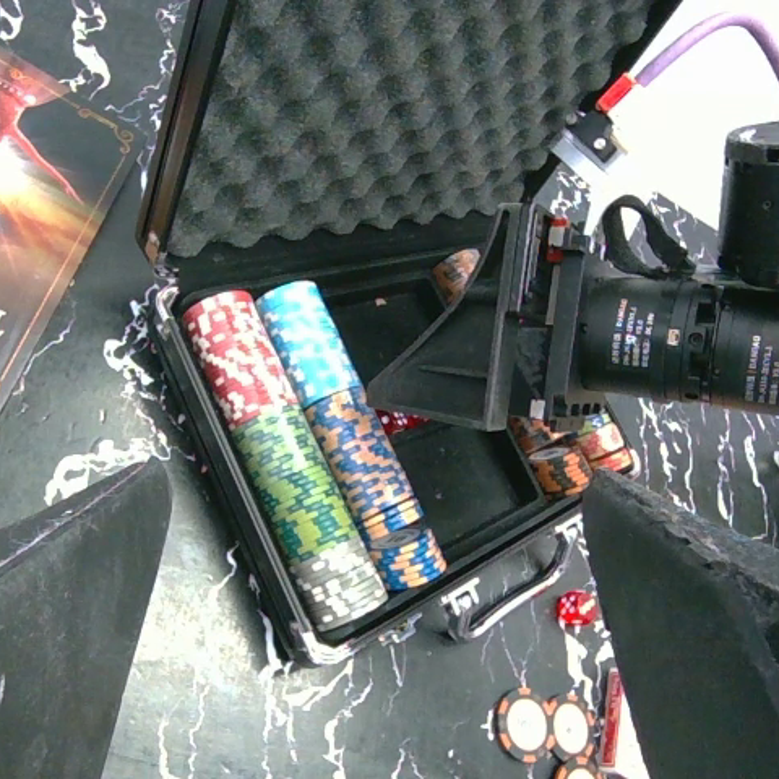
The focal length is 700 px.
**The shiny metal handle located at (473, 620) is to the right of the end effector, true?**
Yes.

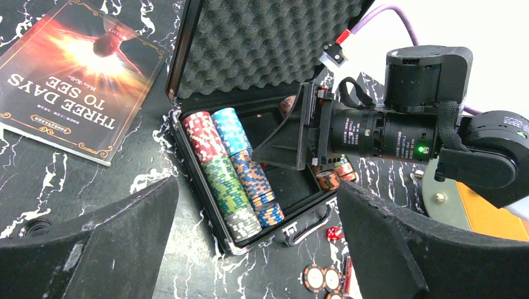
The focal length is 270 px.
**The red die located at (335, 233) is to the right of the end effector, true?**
Yes.

